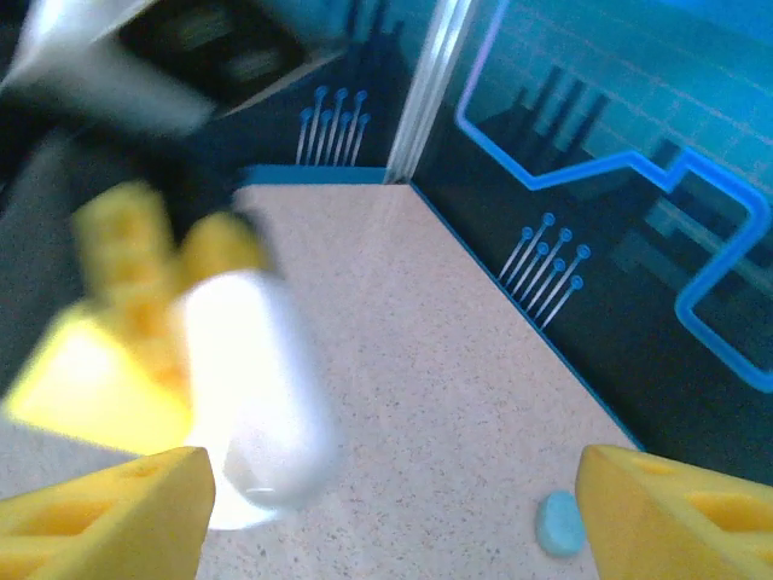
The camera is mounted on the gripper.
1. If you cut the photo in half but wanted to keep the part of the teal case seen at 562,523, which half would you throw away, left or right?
left
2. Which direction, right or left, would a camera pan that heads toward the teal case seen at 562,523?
right
